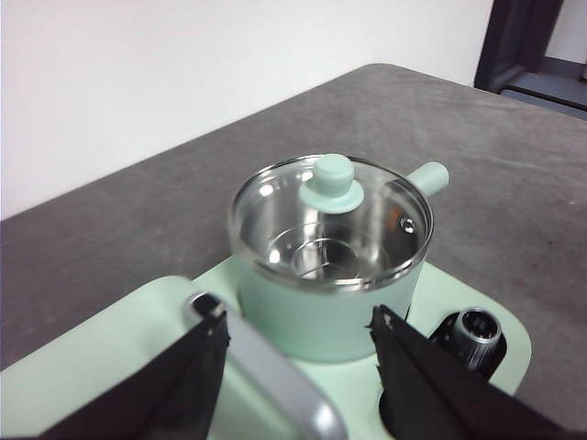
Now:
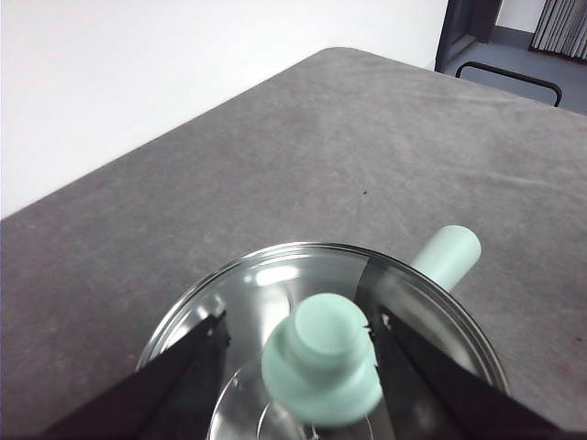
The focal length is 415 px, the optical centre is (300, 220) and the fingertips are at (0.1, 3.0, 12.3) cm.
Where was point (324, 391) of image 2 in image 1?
[330, 198]
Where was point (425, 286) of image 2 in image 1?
[402, 181]
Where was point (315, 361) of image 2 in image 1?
[326, 178]
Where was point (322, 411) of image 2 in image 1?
[329, 206]
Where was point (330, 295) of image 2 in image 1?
[338, 154]
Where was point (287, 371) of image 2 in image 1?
[312, 193]
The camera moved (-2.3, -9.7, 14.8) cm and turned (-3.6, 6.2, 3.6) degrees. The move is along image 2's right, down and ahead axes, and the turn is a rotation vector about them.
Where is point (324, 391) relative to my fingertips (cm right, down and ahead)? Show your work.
Match in image 1: (330, 198)
Lens distortion: small
Corrected for the turn = (330, 198) rotated by (3.6, -6.2, -3.6) degrees = (283, 171)
Shift in y = 171 - 391 = -220 px
Pixels from centre = 171 - 220 = -49 px
Depth = (focal length × move down - pixels from centre × move ahead) / shift = (415 × (-9.7) - (-49) × 14.8) / (-220) = (-4025.5 - (-725.2)) / (-220) = -3300.3 / (-220) = 15.0 cm
Right of the camera = (x - centre x) × depth / focal length = (324 - 300) × 15.0 / 415 = 0.9 cm
Down from the camera = (y - centre y) × depth / focal length = (391 - 220) × 15.0 / 415 = 6.2 cm
Offset = (right, down, depth) - fingertips = (0.9, 6.2, 15.0) - (0.1, 3.0, 12.3) = (0.8, 3.2, 2.7) cm
Would closing now pinch that exact spot? no
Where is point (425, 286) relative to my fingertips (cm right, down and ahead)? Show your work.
Match in image 1: (402, 181)
Lens distortion: small
Corrected for the turn = (402, 181) rotated by (3.6, -6.2, -3.6) degrees = (353, 151)
Shift in y = 151 - 286 = -135 px
Pixels from centre = 151 - 220 = -69 px
Depth = (focal length × move down - pixels from centre × move ahead) / shift = (415 × (-9.7) - (-69) × 14.8) / (-135) = (-4025.5 - (-1021.2)) / (-135) = -3004.3 / (-135) = 22.3 cm
Right of the camera = (x - centre x) × depth / focal length = (425 - 300) × 22.3 / 415 = 6.7 cm
Down from the camera = (y - centre y) × depth / focal length = (286 - 220) × 22.3 / 415 = 3.5 cm
Offset = (right, down, depth) - fingertips = (6.7, 3.5, 22.3) - (0.1, 3.0, 12.3) = (6.6, 0.5, 10.0) cm
Would closing now pinch that exact spot? no
